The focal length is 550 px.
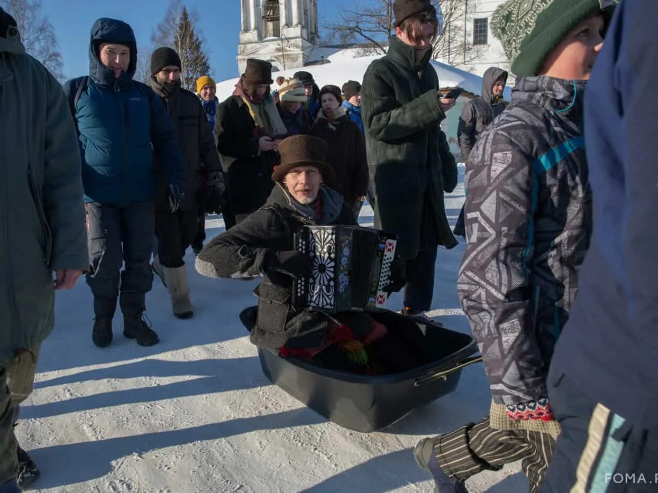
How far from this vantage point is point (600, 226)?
37.4 inches

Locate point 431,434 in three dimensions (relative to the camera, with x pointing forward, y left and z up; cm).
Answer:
(259, -48, -88)

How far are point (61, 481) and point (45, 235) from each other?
3.47 ft

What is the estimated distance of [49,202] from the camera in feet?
6.43

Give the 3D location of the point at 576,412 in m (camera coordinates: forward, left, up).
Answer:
(1.08, -0.48, -0.32)

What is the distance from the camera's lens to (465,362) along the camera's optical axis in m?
2.32

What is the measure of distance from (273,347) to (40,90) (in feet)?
4.90

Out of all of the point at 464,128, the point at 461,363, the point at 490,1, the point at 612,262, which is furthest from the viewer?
the point at 490,1

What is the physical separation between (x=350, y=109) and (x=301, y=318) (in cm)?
512

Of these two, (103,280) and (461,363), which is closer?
(461,363)

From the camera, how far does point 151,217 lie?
356 centimetres

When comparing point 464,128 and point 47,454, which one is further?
point 464,128

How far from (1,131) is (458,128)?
6068 millimetres

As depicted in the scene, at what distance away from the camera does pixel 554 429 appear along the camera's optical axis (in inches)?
58.5

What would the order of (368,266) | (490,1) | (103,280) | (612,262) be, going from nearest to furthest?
(612,262), (368,266), (103,280), (490,1)

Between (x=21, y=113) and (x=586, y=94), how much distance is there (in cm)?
168

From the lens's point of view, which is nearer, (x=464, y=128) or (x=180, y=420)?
(x=180, y=420)

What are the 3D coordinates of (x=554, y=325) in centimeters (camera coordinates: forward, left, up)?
(152, -62, -22)

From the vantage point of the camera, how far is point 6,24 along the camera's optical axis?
1.79 meters

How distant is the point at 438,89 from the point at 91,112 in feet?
6.76

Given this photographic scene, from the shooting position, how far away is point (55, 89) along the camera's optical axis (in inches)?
76.5

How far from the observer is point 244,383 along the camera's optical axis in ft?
10.1

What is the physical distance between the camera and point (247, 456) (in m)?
2.42
